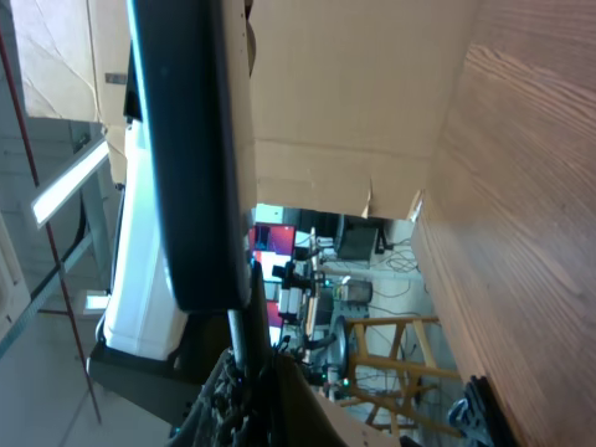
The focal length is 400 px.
what depth is the phone near (190, 148) at
Answer in inches. Format: JSON Answer: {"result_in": 1.8}
The spot at pixel (551, 205) or the spot at pixel (75, 328), which one's closer? Format: JSON Answer: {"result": "spot at pixel (551, 205)"}
Depth comparison between the spot at pixel (381, 25) and the spot at pixel (1, 334): which is farther? Format: JSON Answer: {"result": "spot at pixel (1, 334)"}
Kindly provide the distance between the phone near (190, 148) and the spot at pixel (551, 205). Answer in inches. Format: JSON Answer: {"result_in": 19.6}
